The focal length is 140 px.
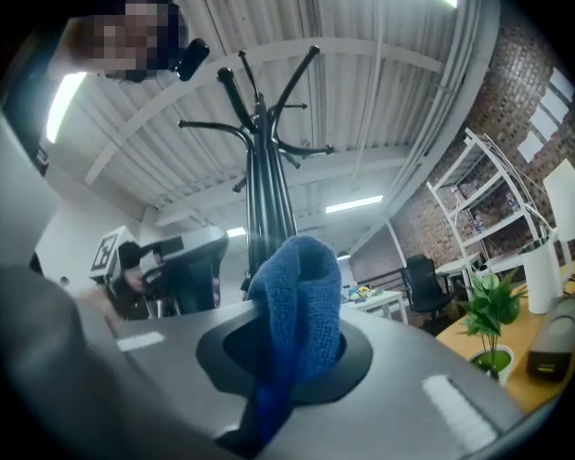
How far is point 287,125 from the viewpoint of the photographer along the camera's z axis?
161.1 centimetres

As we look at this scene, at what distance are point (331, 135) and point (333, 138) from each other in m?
0.063

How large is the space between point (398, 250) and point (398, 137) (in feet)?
9.524

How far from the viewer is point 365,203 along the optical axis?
8.433ft

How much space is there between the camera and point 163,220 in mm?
2399

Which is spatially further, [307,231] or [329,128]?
[307,231]

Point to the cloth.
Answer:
(301,308)

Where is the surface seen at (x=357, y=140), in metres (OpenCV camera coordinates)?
(1.131, -1.454, 1.905)

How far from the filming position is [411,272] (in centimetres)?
174.0

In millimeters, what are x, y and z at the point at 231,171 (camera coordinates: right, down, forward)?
(-938, -981, 2162)

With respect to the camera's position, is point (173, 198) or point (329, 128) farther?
point (173, 198)

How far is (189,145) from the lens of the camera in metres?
1.547

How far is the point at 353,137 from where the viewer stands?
6.029 feet

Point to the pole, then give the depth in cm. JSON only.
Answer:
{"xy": [265, 206], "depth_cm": 16.2}

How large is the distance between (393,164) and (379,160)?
1.128ft

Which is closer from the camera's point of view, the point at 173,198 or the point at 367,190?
the point at 173,198

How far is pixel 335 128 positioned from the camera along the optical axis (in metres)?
1.701

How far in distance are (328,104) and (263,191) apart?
2.018 metres

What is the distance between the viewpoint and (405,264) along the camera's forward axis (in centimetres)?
303.1
